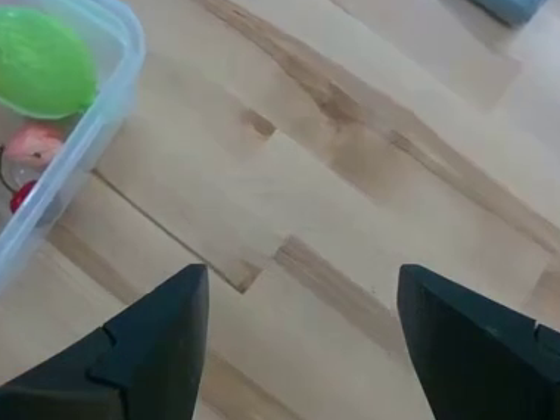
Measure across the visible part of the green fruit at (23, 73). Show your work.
Real size ≈ 4.9 cm
Edge pixels: (8, 105), (51, 18)
Size in the image = sqrt((51 - 8)^2 + (105 - 18)^2) = 97 px
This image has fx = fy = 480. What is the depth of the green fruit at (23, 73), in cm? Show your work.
Depth = focal length * real size / size in the image = 480 * 4.9 / 97 = 24.2 cm
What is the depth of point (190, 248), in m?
0.267
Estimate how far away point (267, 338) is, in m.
0.260
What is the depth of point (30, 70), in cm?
23.1
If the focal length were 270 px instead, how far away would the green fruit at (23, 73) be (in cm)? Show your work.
Depth = focal length * real size / size in the image = 270 * 4.9 / 97 = 13.6 cm
